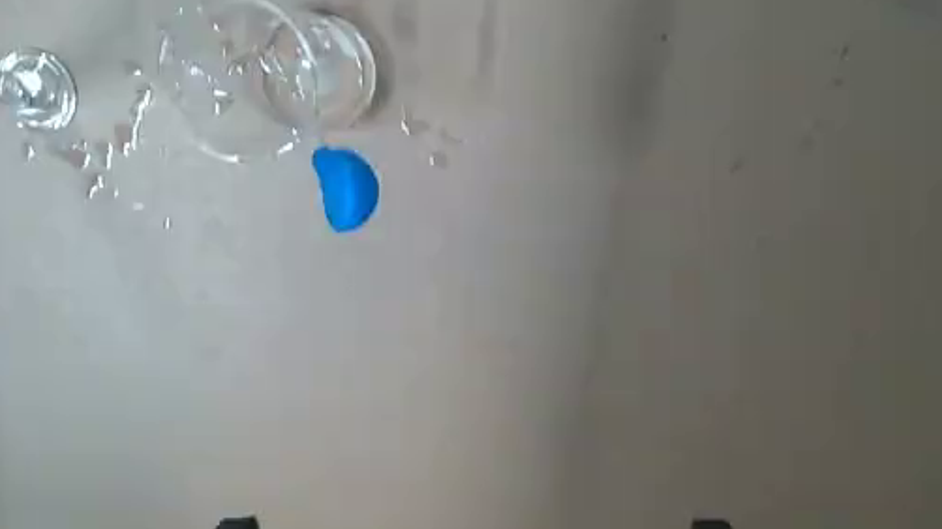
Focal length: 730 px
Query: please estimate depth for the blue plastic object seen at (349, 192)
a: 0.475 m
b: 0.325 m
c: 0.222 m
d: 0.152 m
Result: b
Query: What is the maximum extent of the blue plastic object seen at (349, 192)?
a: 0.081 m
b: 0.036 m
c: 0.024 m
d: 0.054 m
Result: b
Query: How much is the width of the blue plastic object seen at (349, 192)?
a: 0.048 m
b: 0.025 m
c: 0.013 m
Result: b
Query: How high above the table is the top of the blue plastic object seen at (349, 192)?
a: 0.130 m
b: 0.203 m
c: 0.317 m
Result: b
